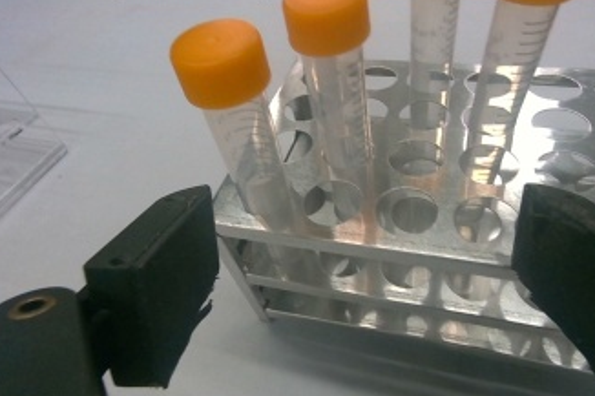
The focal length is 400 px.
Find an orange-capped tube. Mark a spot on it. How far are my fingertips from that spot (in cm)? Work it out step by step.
Where the fingertips would meet: at (368, 234), depth ≈ 11.2 cm
Orange-capped tube: at (218, 52), depth ≈ 8.7 cm
Forward = object depth − fingertip depth = 8.7 − 11.2 = -2.5 cm
Right of the fingertips ≈ -3.5 cm
Down from the fingertips ≈ -4.2 cm
Total distance = √(forward² + right² + down²) = √((-2.5)² + (-3.5)² + (-4.2)²) = 6.0 cm
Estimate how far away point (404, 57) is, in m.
0.315
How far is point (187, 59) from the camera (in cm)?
8.7
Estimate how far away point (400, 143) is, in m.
0.139
